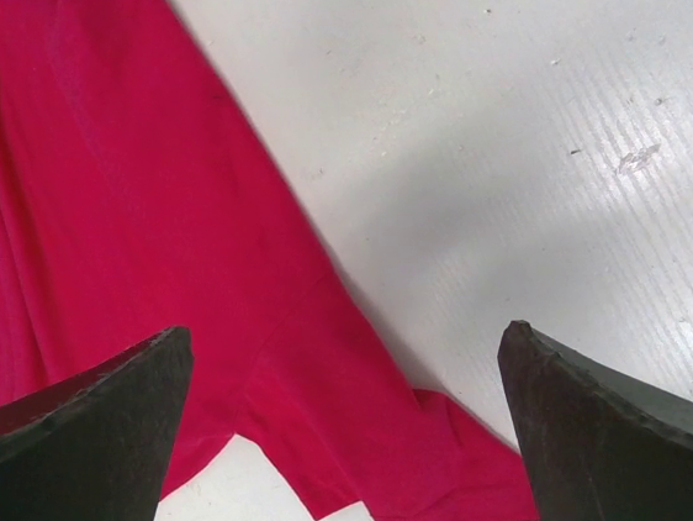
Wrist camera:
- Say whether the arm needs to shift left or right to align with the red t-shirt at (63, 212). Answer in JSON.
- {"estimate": "left"}
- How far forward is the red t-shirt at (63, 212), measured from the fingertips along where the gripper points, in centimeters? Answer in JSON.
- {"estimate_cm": 15.0}
